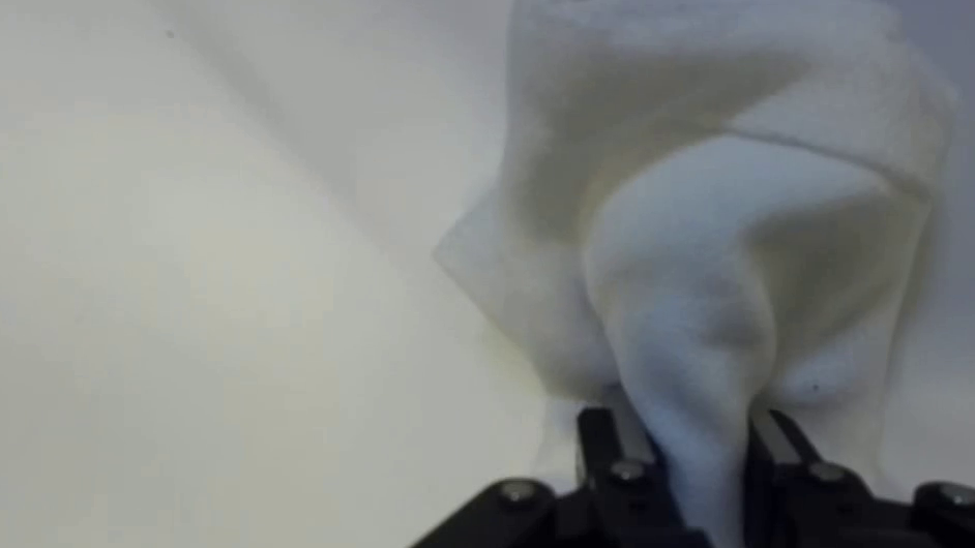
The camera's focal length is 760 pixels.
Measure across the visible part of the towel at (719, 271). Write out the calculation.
Real span ≈ 10.0 cm
Endpoints: (465, 217), (898, 309)
Span in the image = √((898 − 465)² + (309 − 217)²) = 443 px
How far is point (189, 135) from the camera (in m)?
0.19
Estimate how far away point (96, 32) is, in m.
0.18
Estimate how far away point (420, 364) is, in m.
0.20
